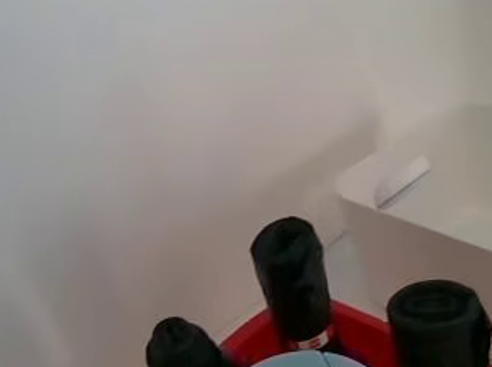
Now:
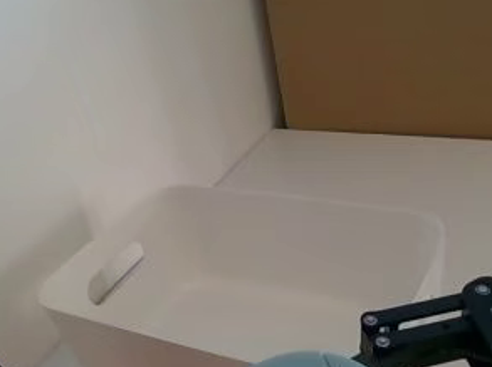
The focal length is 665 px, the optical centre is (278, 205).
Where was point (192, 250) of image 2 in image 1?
[477, 174]
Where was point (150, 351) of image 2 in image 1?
[446, 254]
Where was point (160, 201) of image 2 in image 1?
[454, 118]
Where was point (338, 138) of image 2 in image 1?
out of view
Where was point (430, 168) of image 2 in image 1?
out of view
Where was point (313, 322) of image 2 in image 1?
out of view
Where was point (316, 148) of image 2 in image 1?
out of view
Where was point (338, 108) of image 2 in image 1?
out of view
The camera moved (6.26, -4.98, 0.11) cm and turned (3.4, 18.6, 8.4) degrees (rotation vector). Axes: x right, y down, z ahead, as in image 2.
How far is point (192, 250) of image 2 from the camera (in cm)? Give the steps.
Same point in image 1: (477, 174)
Lens distortion: small
Without the rotation = (477, 174) rotated by (-3.4, -18.6, -8.4) degrees = (253, 202)
Disparity in x = 253 - 192 = 61 px
Pixels from centre = 253 - 278 = -25 px
Depth = (focal length * move right - pixels from centre * move ahead) / disparity = (665 * 6.26 - (-25) * 0.11) / 61 = (4162.9 - (-2.75)) / 61 = 4165.65 / 61 = 68.3 cm
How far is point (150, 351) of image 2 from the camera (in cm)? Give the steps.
Same point in image 1: (446, 254)
Lens distortion: small
Without the rotation = (446, 254) rotated by (-3.4, -18.6, -8.4) degrees = (236, 283)
Disparity in x = 236 - 150 = 86 px
Pixels from centre = 236 - 278 = -42 px
Depth = (focal length * move right - pixels from centre * move ahead) / disparity = (665 * 6.26 - (-42) * 0.11) / 86 = (4162.9 - (-4.62)) / 86 = 4167.52 / 86 = 48.5 cm
